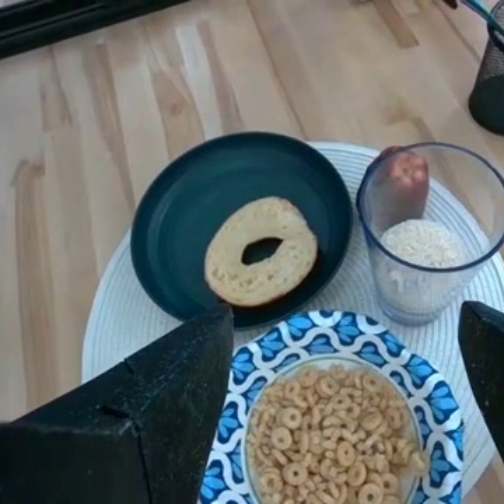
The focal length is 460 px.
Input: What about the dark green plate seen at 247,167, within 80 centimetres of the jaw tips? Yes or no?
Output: Yes
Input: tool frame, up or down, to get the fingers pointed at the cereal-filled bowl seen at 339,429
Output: Down
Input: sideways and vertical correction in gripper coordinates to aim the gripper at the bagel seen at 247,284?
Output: 7.2 centimetres left / 10.2 centimetres down
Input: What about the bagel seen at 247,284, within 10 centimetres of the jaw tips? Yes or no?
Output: No
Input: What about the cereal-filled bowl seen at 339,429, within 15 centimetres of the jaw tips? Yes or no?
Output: No
